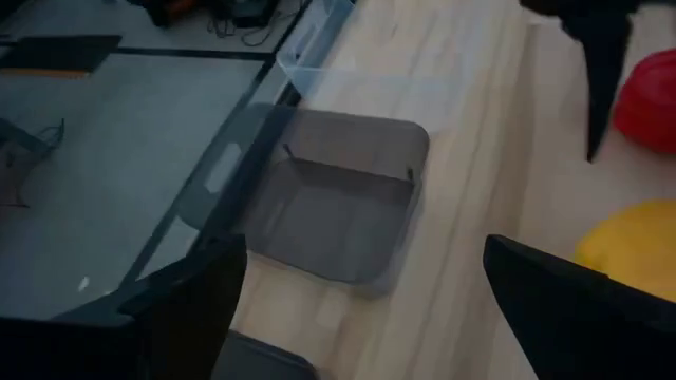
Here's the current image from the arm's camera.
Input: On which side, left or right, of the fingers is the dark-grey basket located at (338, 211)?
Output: My answer: left.
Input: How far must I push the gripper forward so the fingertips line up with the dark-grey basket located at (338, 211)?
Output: Close to 8.7 in.
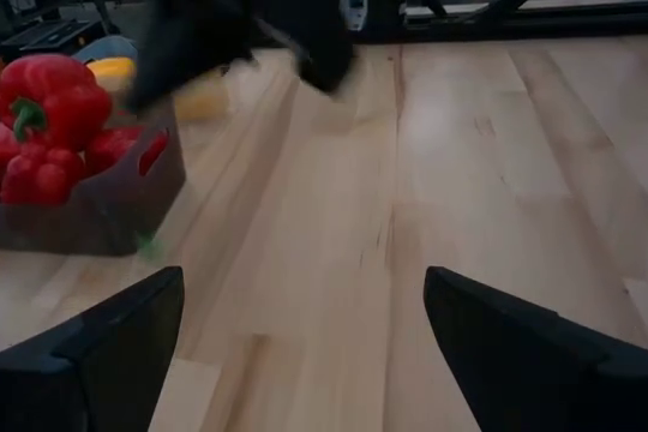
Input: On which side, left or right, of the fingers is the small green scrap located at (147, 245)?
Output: My answer: left.
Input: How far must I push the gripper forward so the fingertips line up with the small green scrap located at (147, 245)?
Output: Close to 7.8 in.
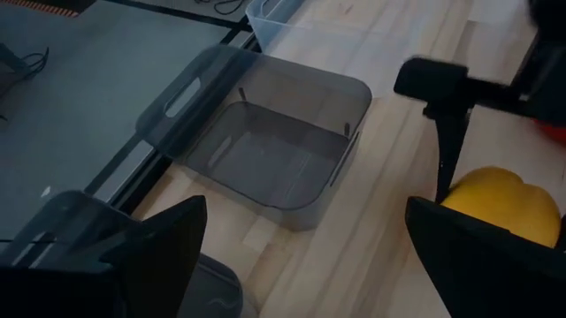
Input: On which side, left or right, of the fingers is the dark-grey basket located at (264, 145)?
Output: My answer: left.
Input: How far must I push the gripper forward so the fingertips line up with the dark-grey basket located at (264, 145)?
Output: Close to 8.9 in.
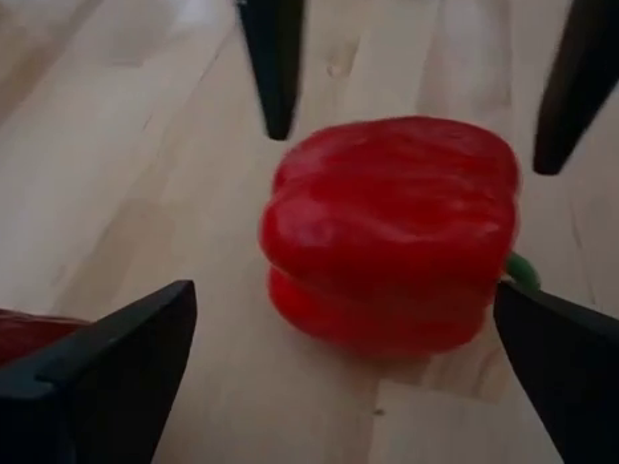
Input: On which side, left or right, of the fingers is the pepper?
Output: My answer: right.
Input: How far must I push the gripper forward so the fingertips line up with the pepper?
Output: Close to 0.5 in.
